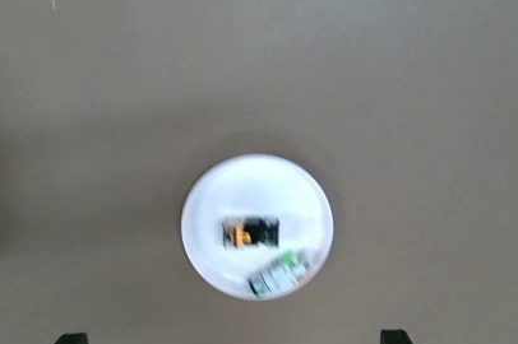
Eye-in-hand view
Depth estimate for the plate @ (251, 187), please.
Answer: 600 millimetres
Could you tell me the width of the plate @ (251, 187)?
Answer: 184 millimetres
